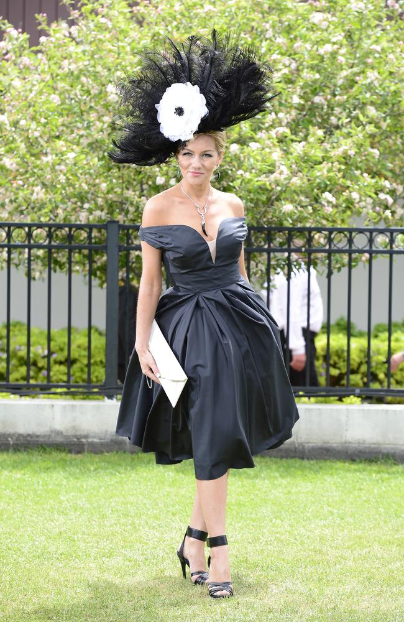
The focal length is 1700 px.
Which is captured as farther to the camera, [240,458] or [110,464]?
[110,464]

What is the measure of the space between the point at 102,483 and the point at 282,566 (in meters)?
3.15

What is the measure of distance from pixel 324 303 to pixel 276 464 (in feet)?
31.9

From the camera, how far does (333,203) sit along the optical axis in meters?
12.9

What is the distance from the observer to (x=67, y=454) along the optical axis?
12141 mm

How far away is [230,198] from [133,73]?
3.41 feet

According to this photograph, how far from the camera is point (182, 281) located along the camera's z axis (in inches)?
295

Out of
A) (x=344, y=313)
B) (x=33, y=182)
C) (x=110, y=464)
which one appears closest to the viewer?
(x=110, y=464)

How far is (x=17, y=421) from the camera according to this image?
12336 mm

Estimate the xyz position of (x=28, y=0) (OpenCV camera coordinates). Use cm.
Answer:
(-236, -422, 2322)

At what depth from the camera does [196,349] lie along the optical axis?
23.6 feet

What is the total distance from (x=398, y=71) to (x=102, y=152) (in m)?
2.77

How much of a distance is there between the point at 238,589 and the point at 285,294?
286 inches

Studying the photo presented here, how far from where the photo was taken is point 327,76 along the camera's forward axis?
48.5ft

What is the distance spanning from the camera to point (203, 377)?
7.07 m

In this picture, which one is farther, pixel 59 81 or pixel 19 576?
pixel 59 81

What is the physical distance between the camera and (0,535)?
864 centimetres

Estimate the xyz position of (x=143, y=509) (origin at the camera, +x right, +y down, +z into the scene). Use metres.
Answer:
(-0.33, 1.12, 9.60)

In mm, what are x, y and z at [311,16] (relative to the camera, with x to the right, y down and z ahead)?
(958, -2584, 14957)

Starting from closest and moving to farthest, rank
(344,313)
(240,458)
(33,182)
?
1. (240,458)
2. (33,182)
3. (344,313)

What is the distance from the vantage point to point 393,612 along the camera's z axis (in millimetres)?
6660

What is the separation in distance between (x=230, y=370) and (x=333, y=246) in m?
5.54
